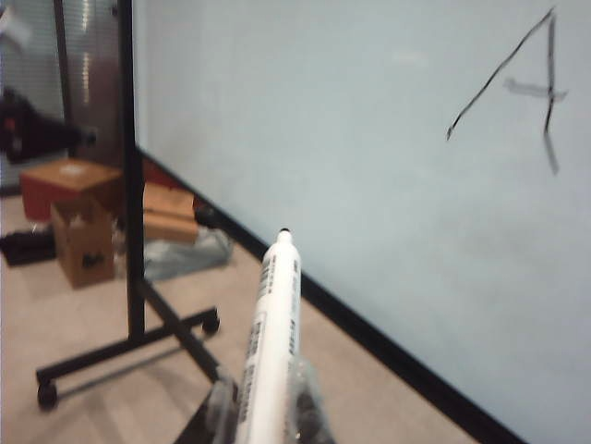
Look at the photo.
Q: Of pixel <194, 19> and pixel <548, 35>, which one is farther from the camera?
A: Pixel <194, 19>
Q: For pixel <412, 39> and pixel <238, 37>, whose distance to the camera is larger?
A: Pixel <238, 37>
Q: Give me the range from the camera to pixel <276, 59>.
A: Roughly 22.5 inches
